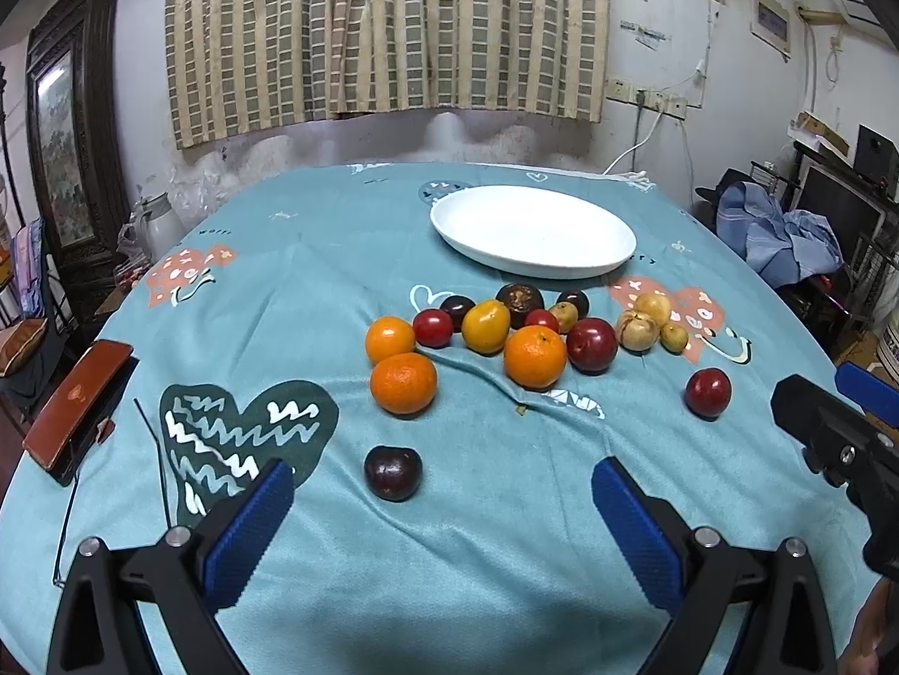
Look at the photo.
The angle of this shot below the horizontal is 41°.
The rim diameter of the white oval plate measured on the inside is 243mm.
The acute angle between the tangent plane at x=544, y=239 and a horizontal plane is 1°.
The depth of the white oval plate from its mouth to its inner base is 28mm.
